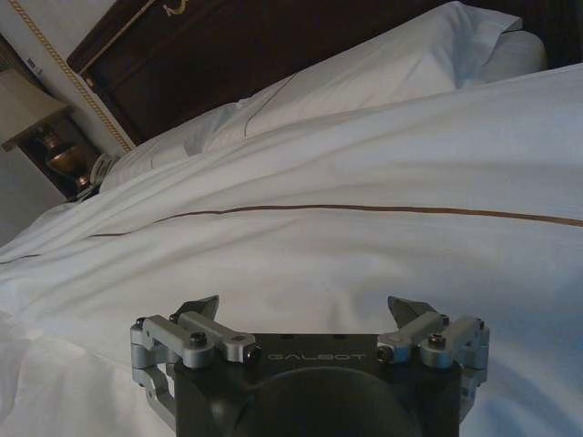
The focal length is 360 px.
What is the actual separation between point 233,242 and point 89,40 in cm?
172.6

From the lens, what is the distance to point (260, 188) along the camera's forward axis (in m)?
0.397

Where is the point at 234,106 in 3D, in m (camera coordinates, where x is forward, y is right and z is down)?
(1.333, -0.200, -0.428)

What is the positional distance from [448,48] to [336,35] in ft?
1.630

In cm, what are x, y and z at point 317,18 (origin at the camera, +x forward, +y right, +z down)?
(104.9, 8.7, -60.1)

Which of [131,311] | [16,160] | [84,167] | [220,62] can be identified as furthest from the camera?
[16,160]

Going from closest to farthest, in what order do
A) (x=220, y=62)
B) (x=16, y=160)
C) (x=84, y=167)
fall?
(x=220, y=62)
(x=84, y=167)
(x=16, y=160)

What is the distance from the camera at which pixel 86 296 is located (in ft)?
1.492

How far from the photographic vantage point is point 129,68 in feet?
5.256

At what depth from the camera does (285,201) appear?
359mm

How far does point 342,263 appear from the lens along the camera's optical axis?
27.5 cm

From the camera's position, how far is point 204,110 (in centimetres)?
154.0

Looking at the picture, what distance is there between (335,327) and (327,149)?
21.4 cm

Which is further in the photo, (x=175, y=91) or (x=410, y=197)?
(x=175, y=91)

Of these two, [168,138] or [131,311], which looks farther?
[168,138]

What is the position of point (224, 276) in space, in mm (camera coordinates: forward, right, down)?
(320, -57, 50)

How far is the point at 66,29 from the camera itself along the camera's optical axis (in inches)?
66.86

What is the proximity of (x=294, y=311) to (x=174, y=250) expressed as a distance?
19.4cm

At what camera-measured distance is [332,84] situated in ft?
2.538

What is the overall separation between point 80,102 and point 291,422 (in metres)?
2.431

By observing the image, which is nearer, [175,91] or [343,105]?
[343,105]

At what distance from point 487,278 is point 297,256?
0.139m

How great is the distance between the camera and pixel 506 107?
0.324 meters
